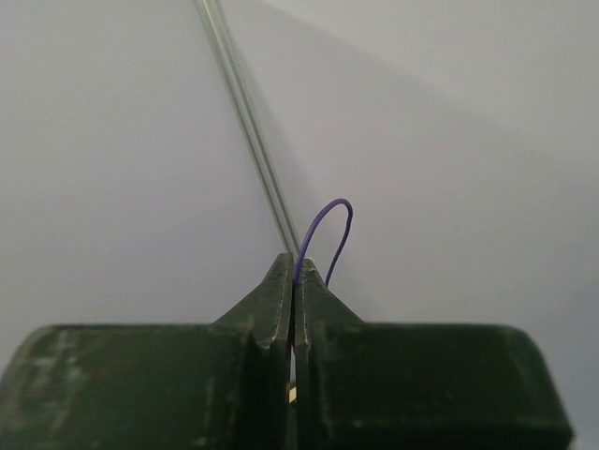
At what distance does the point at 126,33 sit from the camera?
0.612m

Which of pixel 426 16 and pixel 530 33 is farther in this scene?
pixel 426 16

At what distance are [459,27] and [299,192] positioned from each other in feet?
1.380

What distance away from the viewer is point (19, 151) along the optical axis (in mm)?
525

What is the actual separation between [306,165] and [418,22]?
0.321 meters

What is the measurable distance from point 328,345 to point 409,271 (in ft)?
2.149

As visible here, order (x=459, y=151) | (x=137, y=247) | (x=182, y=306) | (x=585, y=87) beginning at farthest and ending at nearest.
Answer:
(x=182, y=306) → (x=137, y=247) → (x=459, y=151) → (x=585, y=87)

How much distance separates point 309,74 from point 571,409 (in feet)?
2.201

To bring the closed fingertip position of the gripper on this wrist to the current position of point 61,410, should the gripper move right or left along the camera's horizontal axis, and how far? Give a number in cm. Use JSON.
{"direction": "left", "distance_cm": 1.7}

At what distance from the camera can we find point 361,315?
0.809 m

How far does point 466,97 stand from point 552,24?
0.110 metres

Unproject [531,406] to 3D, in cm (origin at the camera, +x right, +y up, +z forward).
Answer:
(1.9, -1.5, 3.0)

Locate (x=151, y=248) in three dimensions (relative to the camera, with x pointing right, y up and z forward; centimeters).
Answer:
(-26.6, -4.3, 65.0)

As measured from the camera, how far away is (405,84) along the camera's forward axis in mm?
514

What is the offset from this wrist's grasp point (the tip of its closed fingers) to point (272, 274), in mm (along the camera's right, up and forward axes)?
(-7, 1, -27)

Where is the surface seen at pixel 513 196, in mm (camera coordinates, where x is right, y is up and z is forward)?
(280, 37, 480)

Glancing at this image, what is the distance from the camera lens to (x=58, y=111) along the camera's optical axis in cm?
55.4

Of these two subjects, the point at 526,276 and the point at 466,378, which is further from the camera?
the point at 526,276

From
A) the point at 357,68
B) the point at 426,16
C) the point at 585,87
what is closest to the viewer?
the point at 585,87

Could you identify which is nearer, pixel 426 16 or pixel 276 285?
pixel 276 285

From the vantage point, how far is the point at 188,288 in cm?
69.8

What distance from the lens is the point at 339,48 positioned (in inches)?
21.98

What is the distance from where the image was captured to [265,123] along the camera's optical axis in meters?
0.745

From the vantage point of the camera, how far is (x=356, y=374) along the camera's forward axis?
3.2 centimetres

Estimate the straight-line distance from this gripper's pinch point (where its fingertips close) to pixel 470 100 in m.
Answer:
0.424

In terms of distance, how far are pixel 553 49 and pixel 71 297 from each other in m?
0.724

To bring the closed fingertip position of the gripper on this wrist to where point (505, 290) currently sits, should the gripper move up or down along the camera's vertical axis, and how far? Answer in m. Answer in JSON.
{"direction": "down", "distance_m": 0.080}
